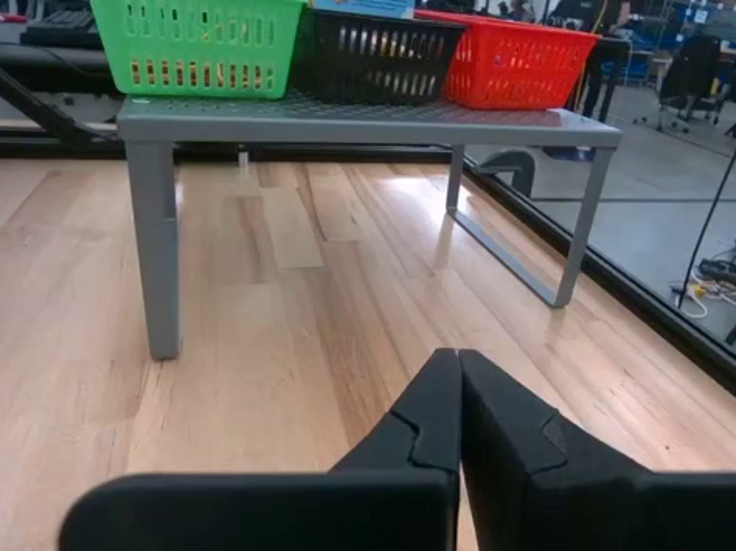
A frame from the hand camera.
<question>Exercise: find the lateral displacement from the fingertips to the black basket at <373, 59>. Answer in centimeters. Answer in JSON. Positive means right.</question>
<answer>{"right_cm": -4.1}</answer>
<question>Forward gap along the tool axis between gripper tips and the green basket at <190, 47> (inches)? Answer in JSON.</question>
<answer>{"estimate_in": 8.1}</answer>
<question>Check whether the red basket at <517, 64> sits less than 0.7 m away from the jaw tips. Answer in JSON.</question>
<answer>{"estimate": true}</answer>
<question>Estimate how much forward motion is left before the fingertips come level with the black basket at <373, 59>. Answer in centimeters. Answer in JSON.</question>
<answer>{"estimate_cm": 27.0}</answer>
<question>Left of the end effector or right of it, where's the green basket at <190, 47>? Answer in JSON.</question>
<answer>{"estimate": "left"}</answer>
